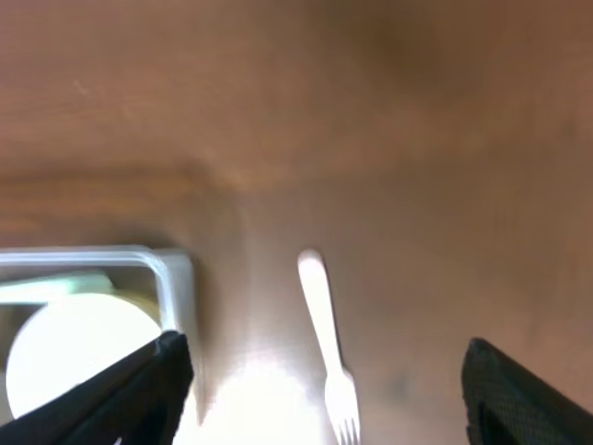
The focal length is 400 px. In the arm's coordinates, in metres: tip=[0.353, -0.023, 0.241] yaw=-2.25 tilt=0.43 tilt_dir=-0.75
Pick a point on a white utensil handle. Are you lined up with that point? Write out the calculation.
White utensil handle: at (313, 272)
Going straight down, the gripper lands at: (313, 262)
Offset right in the image ≈ 0.000 m
Offset up in the image ≈ -0.009 m
Image right, in the arm's axes = (cos(yaw), sin(yaw)) = (cos(-2.25), sin(-2.25)) = (-0.628, -0.778)
Image up, in the arm's axes = (-sin(yaw), cos(yaw)) = (0.778, -0.628)
Move = offset right × image right + offset up × image up = 0.000 × (-0.628, -0.778) + (-0.009) × (0.778, -0.628) = (-0.007, 0.006) m
Target = tip + move = (0.353, -0.023) + (-0.007, 0.006) = (0.346, -0.017) m
Length of the move = √((-0.007)² + 0.006²) = 0.009 m
Lined up (within 0.02 m)? 0.009 < 0.02, so yes
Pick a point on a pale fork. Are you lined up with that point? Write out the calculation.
Pale fork: at (340, 383)
Going straight down, the gripper lands at: (313, 262)
Offset right in the image ≈ 0.023 m
Offset up in the image ≈ -0.107 m
Image right, in the arm's axes = (cos(yaw), sin(yaw)) = (cos(-2.25), sin(-2.25)) = (-0.628, -0.778)
Image up, in the arm's axes = (-sin(yaw), cos(yaw)) = (0.778, -0.628)
Move = offset right × image right + offset up × image up = 0.023 × (-0.628, -0.778) + (-0.107) × (0.778, -0.628) = (-0.098, 0.049) m
Target = tip + move = (0.353, -0.023) + (-0.098, 0.049) = (0.255, 0.026) m
Length of the move = √((-0.098)² + 0.049²) = 0.110 m
Lined up (within 0.02 m)? 0.110 ≥ 0.02, so no
